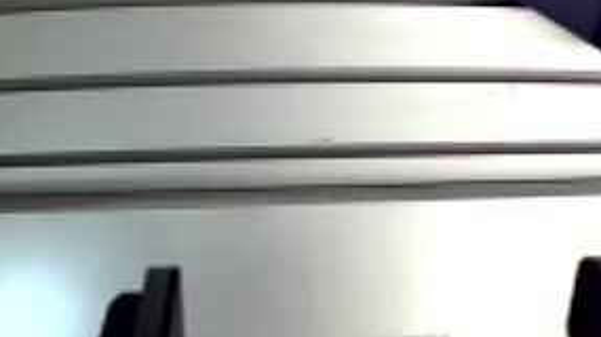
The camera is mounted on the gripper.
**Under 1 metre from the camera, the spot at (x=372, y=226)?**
yes

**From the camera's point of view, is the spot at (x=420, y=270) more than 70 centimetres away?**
no

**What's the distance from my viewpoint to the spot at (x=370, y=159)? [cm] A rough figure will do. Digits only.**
52

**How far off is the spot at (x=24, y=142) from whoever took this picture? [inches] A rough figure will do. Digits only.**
19

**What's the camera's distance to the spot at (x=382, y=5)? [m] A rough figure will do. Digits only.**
0.48

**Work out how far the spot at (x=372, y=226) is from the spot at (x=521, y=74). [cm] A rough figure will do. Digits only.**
14

